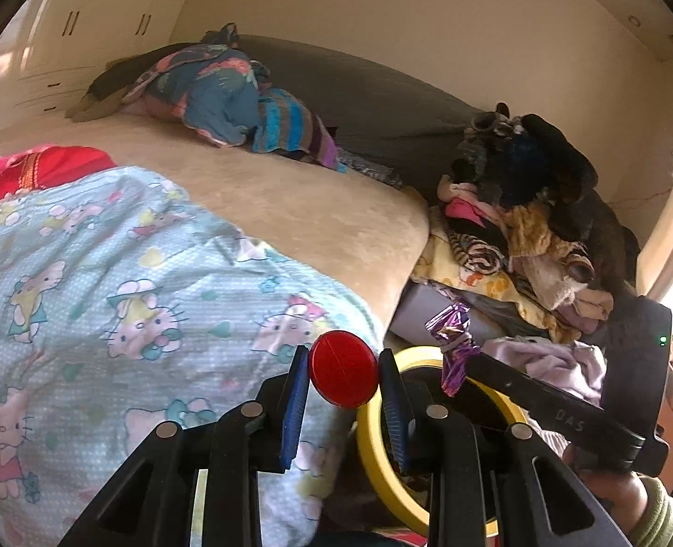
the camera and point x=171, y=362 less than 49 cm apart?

Yep.

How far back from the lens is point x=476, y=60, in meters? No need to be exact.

Its depth is about 1.20 m.

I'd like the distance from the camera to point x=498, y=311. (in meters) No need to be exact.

The camera is 0.93 m from point x=498, y=311.

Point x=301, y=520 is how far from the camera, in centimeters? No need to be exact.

About 17 cm from the camera.

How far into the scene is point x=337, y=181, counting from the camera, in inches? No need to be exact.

Roughly 39 in.

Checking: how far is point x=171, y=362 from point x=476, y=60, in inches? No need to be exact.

I get 77 in.

